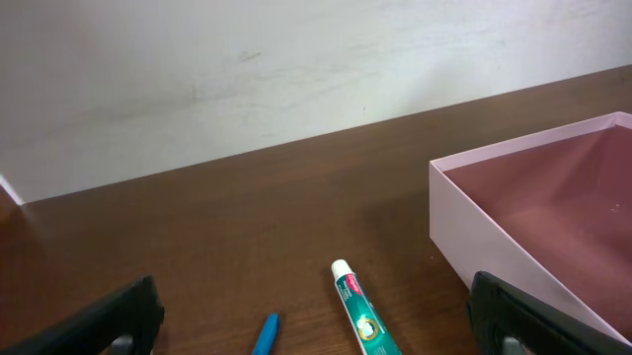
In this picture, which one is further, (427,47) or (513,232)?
(427,47)

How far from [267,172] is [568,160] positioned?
0.395m

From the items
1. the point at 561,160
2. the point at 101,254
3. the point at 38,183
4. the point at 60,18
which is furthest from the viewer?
the point at 38,183

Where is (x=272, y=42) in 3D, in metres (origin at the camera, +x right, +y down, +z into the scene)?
(-0.073, -0.222, 0.522)

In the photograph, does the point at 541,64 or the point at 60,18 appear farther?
the point at 541,64

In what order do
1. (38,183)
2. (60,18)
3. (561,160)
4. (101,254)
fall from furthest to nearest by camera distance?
(38,183)
(60,18)
(101,254)
(561,160)

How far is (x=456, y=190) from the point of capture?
0.818ft

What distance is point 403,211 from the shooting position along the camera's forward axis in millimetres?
381

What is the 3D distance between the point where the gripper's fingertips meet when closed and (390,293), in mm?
215

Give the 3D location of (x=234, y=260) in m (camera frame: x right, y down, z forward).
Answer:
(-0.093, 0.093, 0.361)

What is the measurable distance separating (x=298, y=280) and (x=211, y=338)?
0.093 metres

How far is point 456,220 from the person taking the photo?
0.859 feet

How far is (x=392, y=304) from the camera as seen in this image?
0.277 meters

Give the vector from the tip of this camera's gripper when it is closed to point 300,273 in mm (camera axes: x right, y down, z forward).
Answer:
(-16, 63, 232)

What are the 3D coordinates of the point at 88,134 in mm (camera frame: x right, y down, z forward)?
(-400, -77, 556)

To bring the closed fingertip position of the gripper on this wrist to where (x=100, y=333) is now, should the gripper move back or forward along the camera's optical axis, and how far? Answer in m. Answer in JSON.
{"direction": "back", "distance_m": 0.026}

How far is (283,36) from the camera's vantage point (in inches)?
20.47

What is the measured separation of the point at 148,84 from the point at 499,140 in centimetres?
56.3

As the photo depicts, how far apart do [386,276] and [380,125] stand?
1.185 ft

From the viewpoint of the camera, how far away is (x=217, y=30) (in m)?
0.502

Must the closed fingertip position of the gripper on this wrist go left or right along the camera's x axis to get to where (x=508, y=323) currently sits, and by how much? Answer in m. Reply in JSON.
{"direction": "right", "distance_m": 0.047}

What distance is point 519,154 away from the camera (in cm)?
29.8

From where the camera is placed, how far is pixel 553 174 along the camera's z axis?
322mm

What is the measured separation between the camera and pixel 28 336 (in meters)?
0.323

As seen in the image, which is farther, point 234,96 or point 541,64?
point 541,64

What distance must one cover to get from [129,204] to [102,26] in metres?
0.278

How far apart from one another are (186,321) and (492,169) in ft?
1.059
